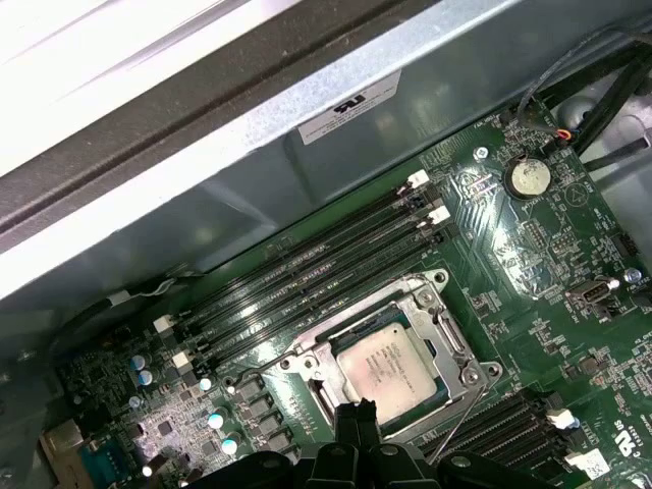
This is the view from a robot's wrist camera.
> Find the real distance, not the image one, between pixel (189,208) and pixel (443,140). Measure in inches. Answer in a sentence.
Pixel (443,140) lies at a distance from pixel (189,208) of about 5.9 in.
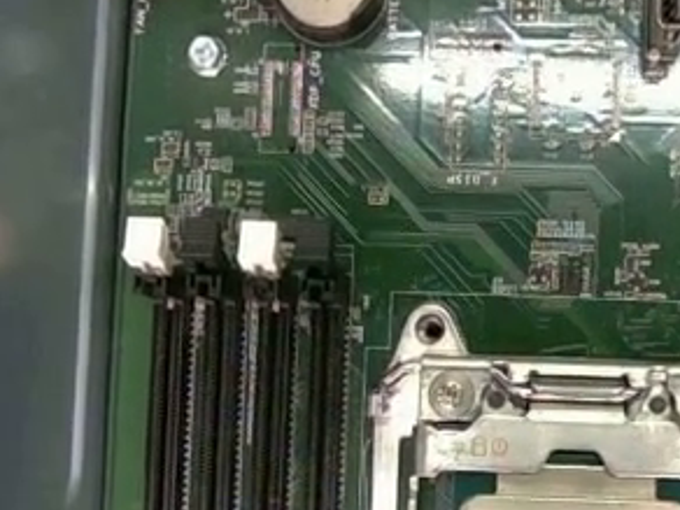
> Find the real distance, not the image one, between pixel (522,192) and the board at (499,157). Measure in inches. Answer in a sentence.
The board at (499,157) lies at a distance from pixel (522,192) of about 0.3 in.
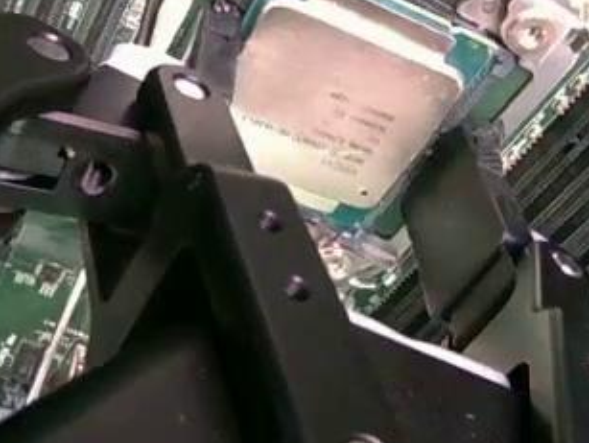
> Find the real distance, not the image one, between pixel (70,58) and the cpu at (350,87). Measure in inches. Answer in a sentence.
The cpu at (350,87) lies at a distance from pixel (70,58) of about 2.2 in.
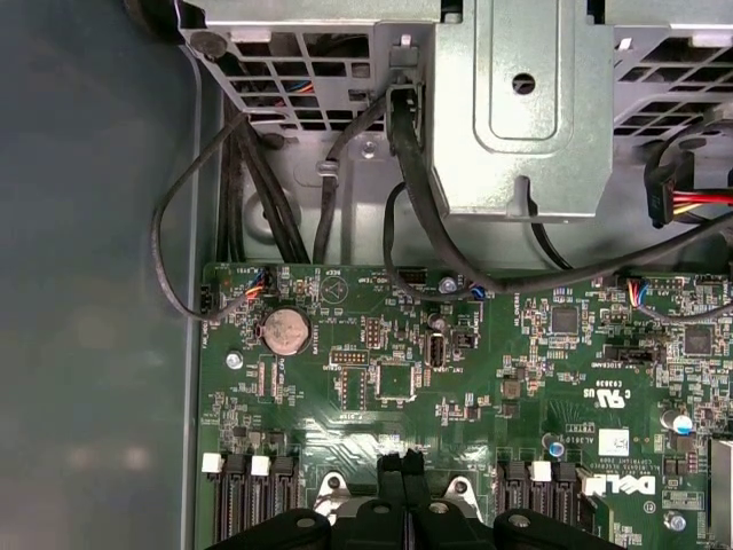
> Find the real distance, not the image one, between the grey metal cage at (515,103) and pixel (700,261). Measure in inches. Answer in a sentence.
Pixel (700,261) lies at a distance from the grey metal cage at (515,103) of about 6.0 in.
